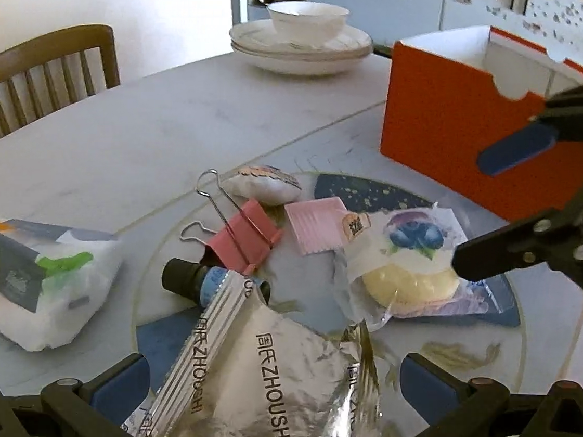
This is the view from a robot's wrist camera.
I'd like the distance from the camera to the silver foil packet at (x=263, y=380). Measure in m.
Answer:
0.148 meters
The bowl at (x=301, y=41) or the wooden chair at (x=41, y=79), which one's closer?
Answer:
The bowl
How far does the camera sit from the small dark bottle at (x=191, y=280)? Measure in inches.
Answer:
8.4 inches
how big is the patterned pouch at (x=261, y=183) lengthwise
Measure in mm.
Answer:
47 millimeters
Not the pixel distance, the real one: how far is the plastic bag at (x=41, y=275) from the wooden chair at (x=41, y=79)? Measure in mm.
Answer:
984 millimeters
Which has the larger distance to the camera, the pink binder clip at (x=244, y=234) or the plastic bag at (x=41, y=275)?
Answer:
The pink binder clip
